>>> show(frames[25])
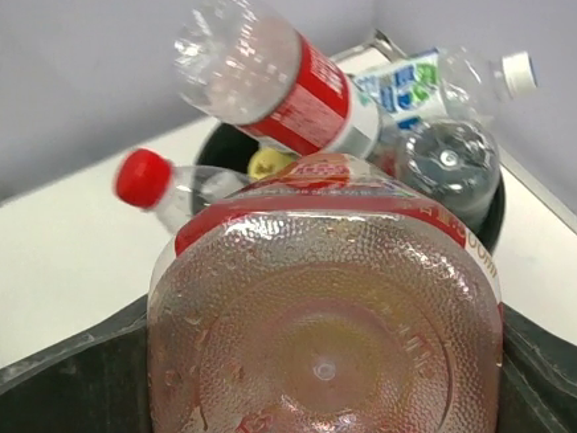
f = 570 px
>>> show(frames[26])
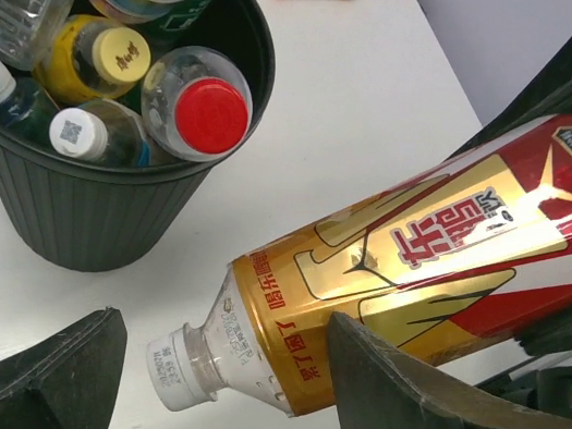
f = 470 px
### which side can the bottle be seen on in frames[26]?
right

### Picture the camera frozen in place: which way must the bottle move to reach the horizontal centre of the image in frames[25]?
left

